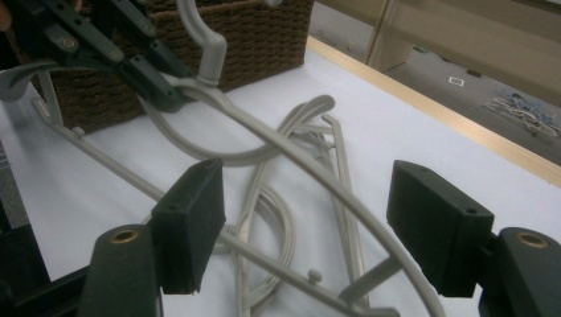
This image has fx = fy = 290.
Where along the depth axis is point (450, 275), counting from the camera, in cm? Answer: 7.4 cm
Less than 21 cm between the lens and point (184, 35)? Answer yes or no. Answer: No
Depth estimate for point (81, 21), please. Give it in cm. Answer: 15.7 cm
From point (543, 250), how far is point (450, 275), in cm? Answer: 2.0 cm
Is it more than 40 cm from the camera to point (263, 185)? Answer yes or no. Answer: No
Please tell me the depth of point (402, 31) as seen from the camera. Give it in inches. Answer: 61.9 in
